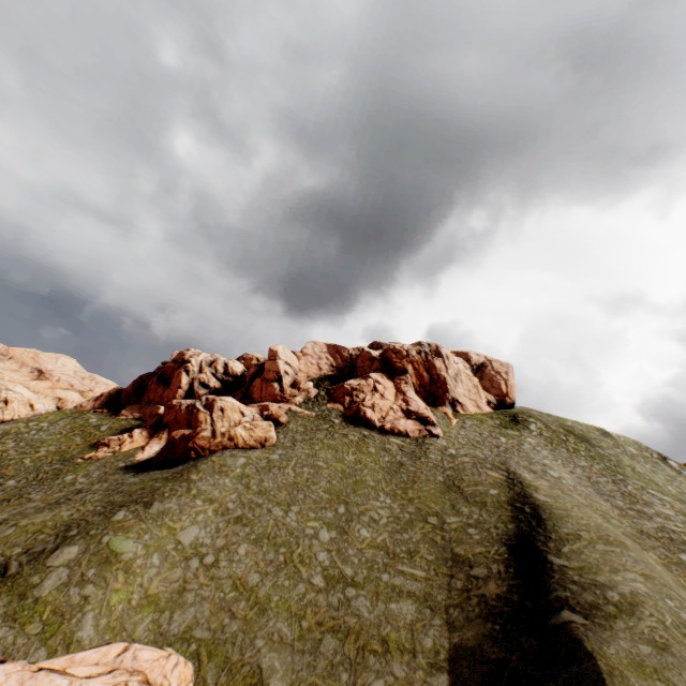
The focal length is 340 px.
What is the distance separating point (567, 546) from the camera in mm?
20125

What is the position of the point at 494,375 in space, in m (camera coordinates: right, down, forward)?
(26.38, 5.69, 59.66)

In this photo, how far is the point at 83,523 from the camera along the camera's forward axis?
850 inches

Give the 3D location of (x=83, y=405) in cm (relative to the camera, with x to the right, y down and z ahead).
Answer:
(-3815, 920, 5034)

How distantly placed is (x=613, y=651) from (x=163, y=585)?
20567 mm

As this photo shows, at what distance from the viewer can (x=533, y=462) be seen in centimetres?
3812

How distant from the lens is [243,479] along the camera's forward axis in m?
28.4

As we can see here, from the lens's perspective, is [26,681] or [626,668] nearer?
[26,681]

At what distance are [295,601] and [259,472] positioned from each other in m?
12.3

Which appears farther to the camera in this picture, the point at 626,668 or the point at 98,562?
the point at 98,562

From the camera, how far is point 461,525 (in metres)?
25.5

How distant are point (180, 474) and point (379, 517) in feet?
53.7

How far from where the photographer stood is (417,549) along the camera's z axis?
2325 centimetres

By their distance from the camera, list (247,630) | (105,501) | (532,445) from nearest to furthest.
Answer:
(247,630), (105,501), (532,445)

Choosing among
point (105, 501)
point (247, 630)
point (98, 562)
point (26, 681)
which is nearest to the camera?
point (26, 681)

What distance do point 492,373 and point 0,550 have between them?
6120cm

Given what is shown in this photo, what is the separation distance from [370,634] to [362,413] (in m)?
26.6

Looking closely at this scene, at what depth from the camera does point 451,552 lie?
2273cm

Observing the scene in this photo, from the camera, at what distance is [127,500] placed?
955 inches

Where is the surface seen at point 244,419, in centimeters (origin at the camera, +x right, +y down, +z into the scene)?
(-1219, 952, 4262)

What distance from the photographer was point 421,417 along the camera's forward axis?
44.2 metres

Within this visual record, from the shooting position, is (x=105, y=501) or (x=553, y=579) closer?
(x=553, y=579)

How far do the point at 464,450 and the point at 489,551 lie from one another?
60.4 feet
